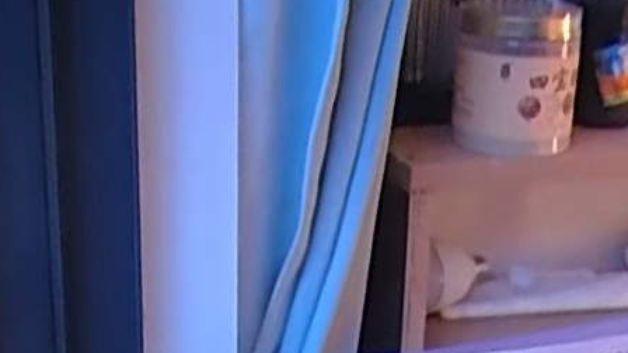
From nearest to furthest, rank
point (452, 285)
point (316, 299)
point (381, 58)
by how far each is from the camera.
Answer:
1. point (381, 58)
2. point (316, 299)
3. point (452, 285)

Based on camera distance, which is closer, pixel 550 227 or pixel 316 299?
pixel 316 299

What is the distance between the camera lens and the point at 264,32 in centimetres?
54.4

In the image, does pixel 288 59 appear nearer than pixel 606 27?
Yes

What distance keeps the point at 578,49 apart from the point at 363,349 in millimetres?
269

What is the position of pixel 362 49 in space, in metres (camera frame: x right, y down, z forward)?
(0.028, -0.073, 0.565)

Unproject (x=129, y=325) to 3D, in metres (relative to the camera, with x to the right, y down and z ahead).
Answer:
(-0.121, 0.098, 0.646)

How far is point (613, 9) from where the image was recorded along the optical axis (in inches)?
32.33

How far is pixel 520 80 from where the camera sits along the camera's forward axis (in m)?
0.701

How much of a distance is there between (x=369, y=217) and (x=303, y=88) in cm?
10.1

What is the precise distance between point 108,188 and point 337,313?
0.188 m

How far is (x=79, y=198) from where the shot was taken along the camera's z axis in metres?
0.565

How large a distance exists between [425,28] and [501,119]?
95mm

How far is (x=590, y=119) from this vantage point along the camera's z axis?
776 mm

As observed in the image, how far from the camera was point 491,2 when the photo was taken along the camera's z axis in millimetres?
790

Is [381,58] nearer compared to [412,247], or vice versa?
[381,58]

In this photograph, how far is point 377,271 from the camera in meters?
0.693

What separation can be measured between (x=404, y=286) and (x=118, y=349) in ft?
0.685

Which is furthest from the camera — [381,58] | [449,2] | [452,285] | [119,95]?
[452,285]

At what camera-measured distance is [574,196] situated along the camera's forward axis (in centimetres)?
84.5

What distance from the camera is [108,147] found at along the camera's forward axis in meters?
0.547

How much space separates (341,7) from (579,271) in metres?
0.519

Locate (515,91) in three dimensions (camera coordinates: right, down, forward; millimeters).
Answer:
(145, -61, 703)
